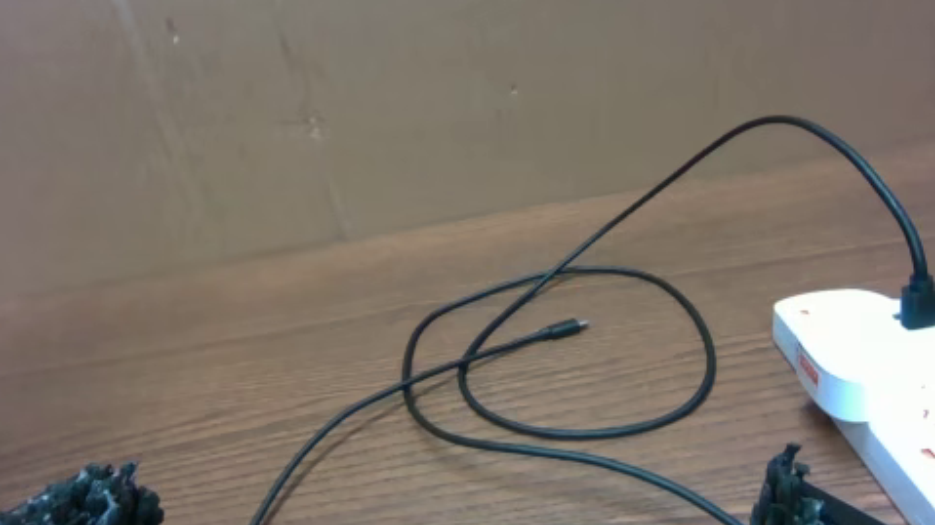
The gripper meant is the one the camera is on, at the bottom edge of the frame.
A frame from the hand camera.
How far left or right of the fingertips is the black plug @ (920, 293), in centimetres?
20.0 centimetres to the right
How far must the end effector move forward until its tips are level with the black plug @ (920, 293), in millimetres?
169 millimetres
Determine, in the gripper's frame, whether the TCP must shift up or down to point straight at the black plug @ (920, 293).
down
